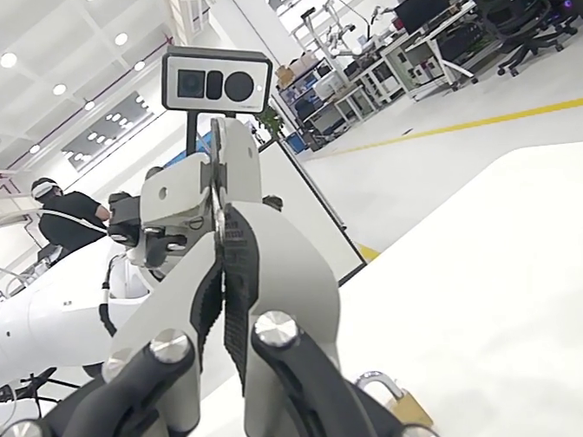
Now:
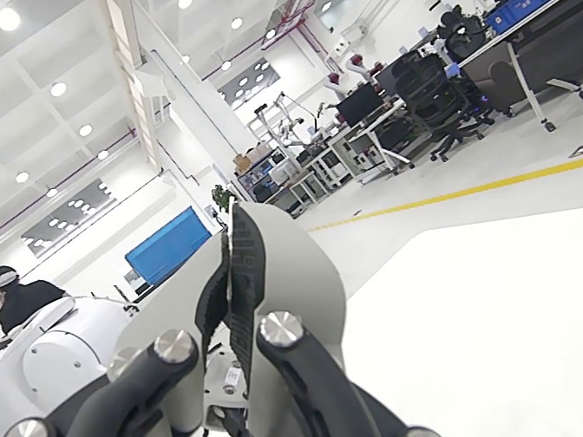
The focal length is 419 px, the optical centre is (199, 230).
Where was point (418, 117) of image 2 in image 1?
[490, 22]
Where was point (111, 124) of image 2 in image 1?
[147, 32]
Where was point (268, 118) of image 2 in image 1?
[316, 24]
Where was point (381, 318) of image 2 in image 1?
[463, 258]
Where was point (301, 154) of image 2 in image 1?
[350, 66]
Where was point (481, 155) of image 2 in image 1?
[557, 70]
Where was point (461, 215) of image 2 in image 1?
[530, 136]
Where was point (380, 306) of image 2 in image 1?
[460, 241]
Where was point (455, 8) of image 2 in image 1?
out of view
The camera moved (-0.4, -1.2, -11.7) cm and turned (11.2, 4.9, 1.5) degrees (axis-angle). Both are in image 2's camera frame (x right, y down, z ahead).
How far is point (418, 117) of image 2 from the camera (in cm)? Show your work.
Same point in image 1: (490, 22)
Lens distortion: too large to triangulate
Estimated depth ≈ 431.7 cm
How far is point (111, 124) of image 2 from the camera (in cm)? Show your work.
Same point in image 1: (147, 32)
Lens distortion: small
With the camera's turn undone = (147, 32) rotated by (-11.2, -4.9, -1.5) degrees = (111, 125)
Parallax in y = 125 − 124 = 1 px, too small to triangulate
Estimated depth ≈ 655.9 cm
